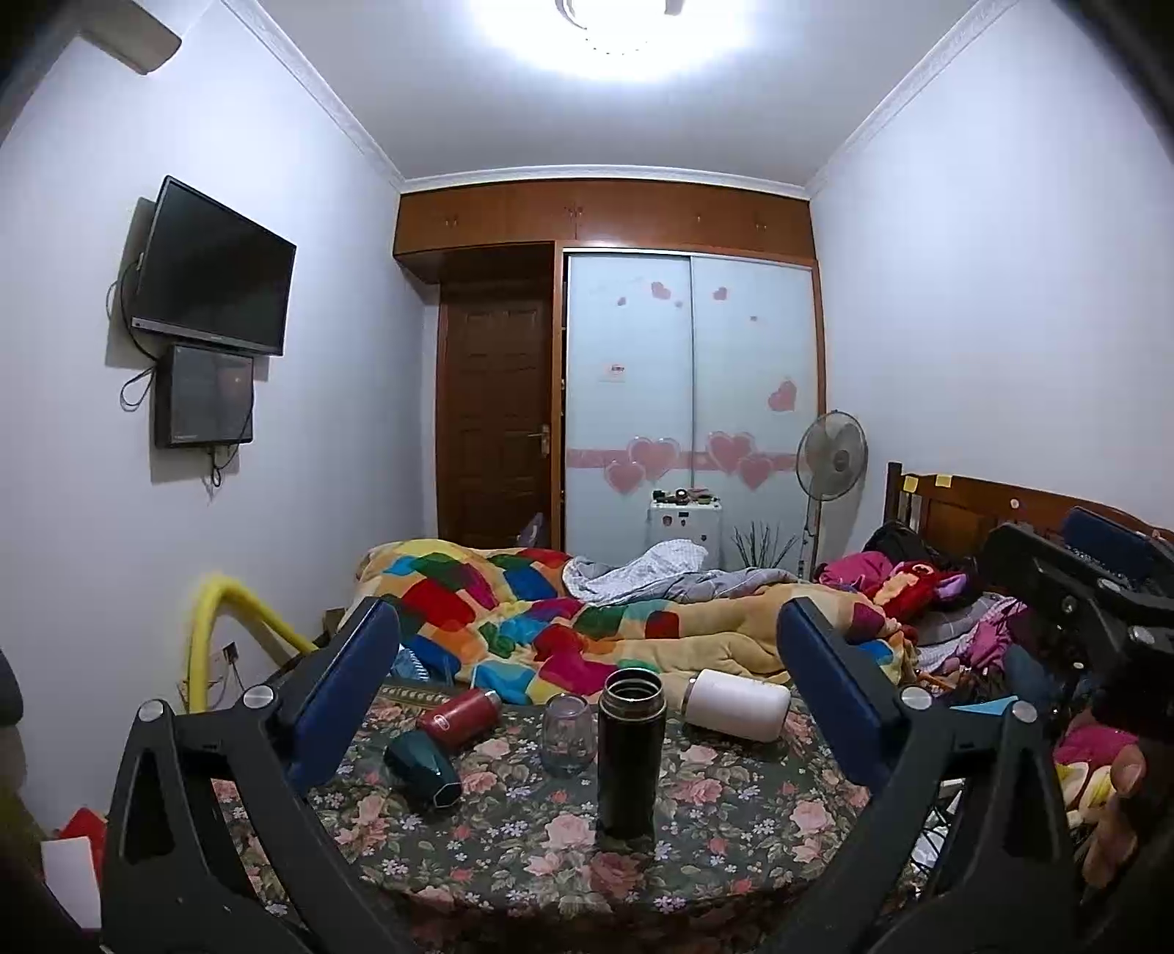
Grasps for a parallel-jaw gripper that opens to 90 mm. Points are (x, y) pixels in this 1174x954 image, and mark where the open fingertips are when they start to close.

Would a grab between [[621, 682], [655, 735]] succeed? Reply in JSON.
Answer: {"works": true}

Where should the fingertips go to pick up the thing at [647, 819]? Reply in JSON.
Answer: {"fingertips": [[586, 715], [668, 694]]}

